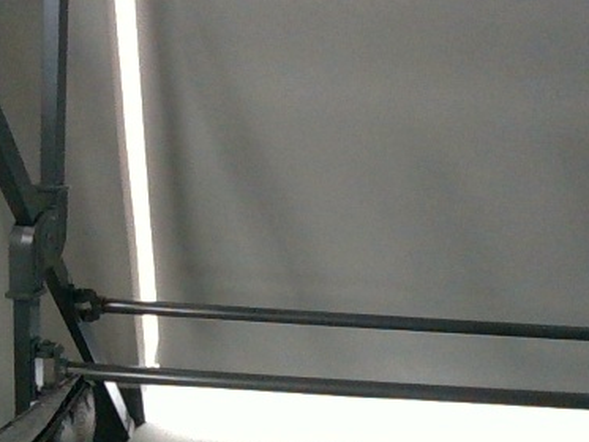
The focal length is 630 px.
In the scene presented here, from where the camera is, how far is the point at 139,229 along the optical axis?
1.412m

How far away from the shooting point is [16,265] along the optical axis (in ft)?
2.751

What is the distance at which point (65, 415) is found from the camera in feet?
0.277

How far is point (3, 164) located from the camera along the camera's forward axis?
2.551ft

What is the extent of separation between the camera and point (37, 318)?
86.8 centimetres

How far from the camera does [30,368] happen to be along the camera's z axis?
0.866 metres
